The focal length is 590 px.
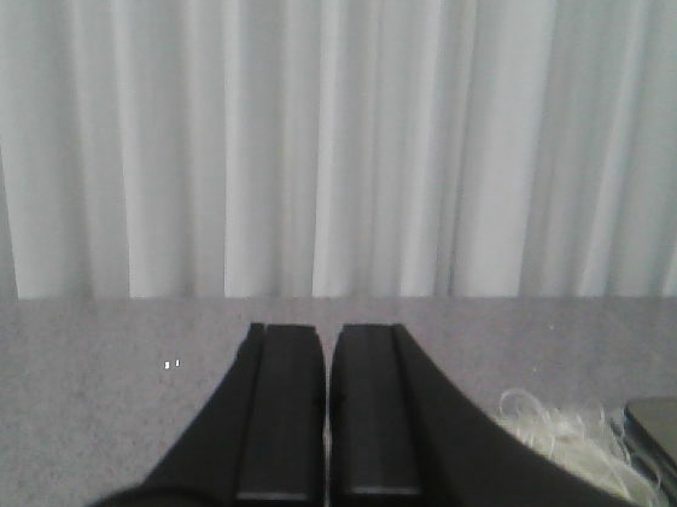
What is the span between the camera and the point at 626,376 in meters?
0.685

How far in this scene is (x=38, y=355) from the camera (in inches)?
27.22

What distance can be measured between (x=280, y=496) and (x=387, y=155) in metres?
0.759

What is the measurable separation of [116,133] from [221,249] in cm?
20.6

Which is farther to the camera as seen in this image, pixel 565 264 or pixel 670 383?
pixel 565 264

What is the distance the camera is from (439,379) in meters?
0.094

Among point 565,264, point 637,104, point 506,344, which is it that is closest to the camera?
point 506,344

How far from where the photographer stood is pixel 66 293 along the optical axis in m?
0.841

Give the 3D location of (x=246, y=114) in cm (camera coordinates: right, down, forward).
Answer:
(-11.8, -17.9, 75.1)

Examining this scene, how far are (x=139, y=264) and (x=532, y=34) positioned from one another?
23.78 inches

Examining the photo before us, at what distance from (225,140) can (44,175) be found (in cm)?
23.8

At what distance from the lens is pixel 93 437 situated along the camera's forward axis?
0.563 meters

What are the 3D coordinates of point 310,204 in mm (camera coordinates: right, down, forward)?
(-39, -68, 818)

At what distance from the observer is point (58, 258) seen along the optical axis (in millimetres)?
816

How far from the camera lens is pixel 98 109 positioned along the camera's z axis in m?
0.745

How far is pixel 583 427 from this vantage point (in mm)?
442

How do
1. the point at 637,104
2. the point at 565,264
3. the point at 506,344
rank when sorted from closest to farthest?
the point at 506,344
the point at 637,104
the point at 565,264

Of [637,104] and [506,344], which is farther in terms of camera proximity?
[637,104]

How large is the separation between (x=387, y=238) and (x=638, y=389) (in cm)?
36.6

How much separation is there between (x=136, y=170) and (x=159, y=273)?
15.1cm

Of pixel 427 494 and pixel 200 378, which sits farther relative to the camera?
pixel 200 378

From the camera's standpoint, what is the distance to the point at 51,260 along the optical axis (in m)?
0.814

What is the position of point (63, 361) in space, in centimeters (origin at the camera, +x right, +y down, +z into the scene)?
(-31.4, 12.3, 68.2)
